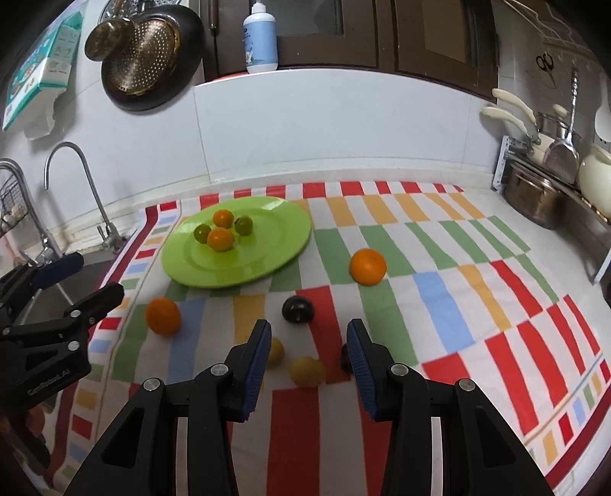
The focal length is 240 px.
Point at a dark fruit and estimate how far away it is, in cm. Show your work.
Location: (298, 309)
Edges: (282, 309), (314, 309)
Size in the image = 314 − 282 = 32 px
Actual size ≈ 2.9 cm
Depth = focal length × actual size / size in the image = 240 × 2.9 / 32 = 21.8 cm
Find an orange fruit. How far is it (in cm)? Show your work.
Location: (367, 266)
Edges: (351, 259), (384, 275)
Size in the image = √((384 − 351)² + (275 − 259)²) = 37 px
Actual size ≈ 3.9 cm
Depth = focal length × actual size / size in the image = 240 × 3.9 / 37 = 25.3 cm
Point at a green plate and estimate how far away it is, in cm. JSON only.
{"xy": [281, 224], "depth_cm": 34.1}
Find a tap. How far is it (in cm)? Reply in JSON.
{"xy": [111, 240], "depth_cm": 34.1}
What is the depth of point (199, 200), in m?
0.421
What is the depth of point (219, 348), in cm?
19.9
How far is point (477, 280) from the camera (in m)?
0.245
